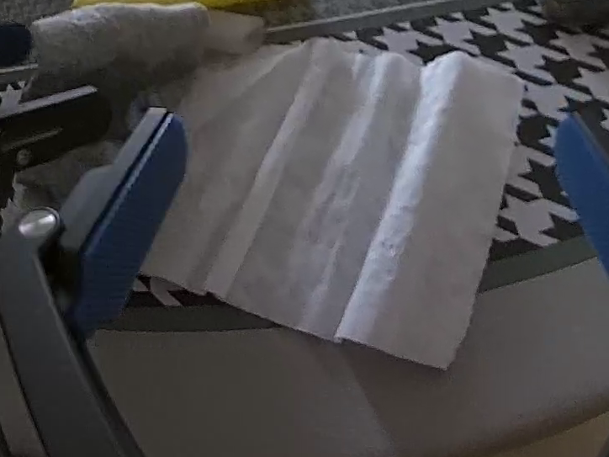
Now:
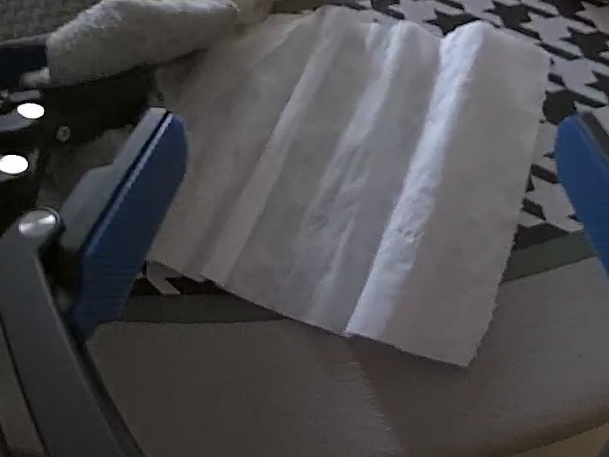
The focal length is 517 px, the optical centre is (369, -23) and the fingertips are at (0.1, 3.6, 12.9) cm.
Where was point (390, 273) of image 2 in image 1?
[375, 283]
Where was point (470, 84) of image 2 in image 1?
[449, 110]
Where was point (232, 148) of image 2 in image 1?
[227, 171]
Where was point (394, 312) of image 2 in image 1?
[378, 319]
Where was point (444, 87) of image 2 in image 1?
[425, 112]
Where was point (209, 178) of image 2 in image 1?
[208, 196]
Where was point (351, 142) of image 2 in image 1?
[339, 164]
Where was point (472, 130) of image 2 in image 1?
[451, 152]
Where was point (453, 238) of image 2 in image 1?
[434, 251]
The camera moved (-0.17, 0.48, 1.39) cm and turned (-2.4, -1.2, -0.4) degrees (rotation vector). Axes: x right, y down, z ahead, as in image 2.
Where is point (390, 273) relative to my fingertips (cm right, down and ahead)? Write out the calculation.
Match in image 1: (375, 283)
Lens distortion: too large to triangulate
Estimated depth ≈ 12.3 cm
Right of the camera ≈ 0.6 cm
Down from the camera ≈ 8.0 cm
From the fingertips = (right, down, depth) − fingertips = (0.6, 8.0, 12.3) − (0.1, 3.6, 12.9) = (0.5, 4.4, -0.6) cm
If I closed now, would that point be between the fingertips? no
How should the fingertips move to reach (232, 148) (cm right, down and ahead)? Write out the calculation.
Match in image 1: (227, 171)
Lens distortion: too large to triangulate
Estimated depth ≈ 16.3 cm
Right of the camera ≈ -4.6 cm
Down from the camera ≈ 5.8 cm
From the fingertips = (right, down, depth) − fingertips = (-4.6, 5.8, 16.3) − (0.1, 3.6, 12.9) = (-4.7, 2.2, 3.4) cm
If I closed now, would that point be between the fingertips? no
